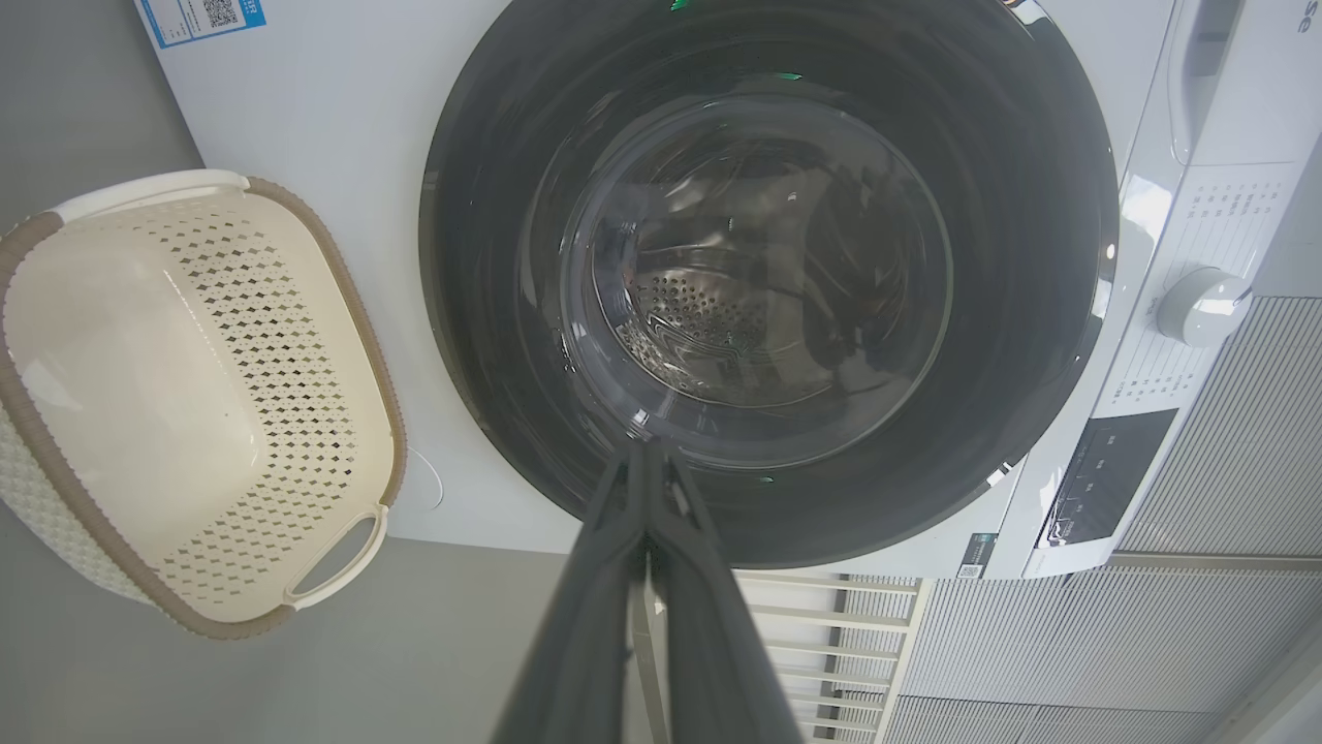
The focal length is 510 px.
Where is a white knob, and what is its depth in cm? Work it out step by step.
Pixel: (1203, 306)
Opposite edges: (1186, 343), (1218, 267)
Span in pixels = √((1218 − 1186)² + (343 − 267)²) = 82 px
Real span ≈ 5.2 cm
Depth = focal length × real span / span in pixels = 510 × 5.2 / 82 = 32.3 cm
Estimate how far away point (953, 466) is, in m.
0.366
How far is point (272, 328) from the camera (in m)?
0.406
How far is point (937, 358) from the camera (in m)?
0.356
